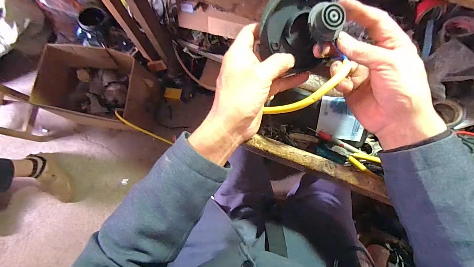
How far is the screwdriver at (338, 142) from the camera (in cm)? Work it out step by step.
Opposite edges: (307, 127), (365, 153)
Actual span across the line of sight ≈ 10.3 cm
Span in the image = √((365 - 307)² + (153 - 127)²) = 64 px
Focal length ≈ 240 px
Distance = focal length × actual span / span in the image = 240 × 10.3 / 64 = 38.6 cm
